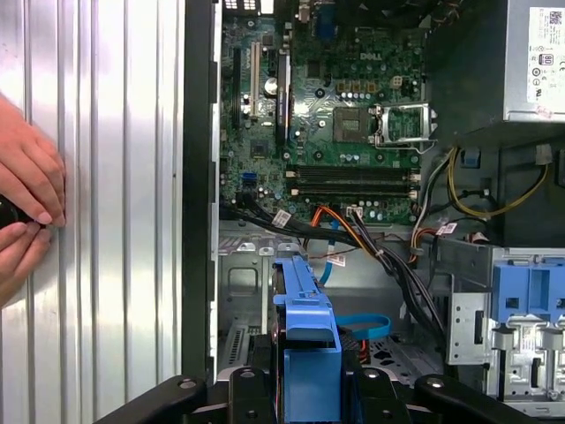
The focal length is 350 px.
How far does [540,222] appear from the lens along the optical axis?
1.197 feet

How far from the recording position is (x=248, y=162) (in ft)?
1.373

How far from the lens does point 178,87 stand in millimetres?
435

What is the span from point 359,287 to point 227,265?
0.560 ft

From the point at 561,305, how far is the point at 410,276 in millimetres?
125

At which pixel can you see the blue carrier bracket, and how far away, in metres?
[305,322], 0.131 metres

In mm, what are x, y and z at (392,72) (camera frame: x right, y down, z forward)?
(136, -173, 422)

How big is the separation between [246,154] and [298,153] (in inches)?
2.45

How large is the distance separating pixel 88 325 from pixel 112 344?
0.123ft

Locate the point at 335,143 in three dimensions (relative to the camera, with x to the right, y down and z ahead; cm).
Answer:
(6.6, -8.7, 42.3)

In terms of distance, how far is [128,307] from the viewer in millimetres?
441

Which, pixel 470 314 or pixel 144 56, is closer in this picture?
pixel 470 314

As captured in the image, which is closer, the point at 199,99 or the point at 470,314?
the point at 199,99

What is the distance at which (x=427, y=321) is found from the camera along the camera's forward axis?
0.323 metres

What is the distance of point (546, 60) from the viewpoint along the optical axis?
0.286 metres

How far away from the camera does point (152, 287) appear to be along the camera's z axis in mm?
438

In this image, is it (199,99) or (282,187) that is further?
(282,187)

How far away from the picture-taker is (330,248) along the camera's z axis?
0.383m
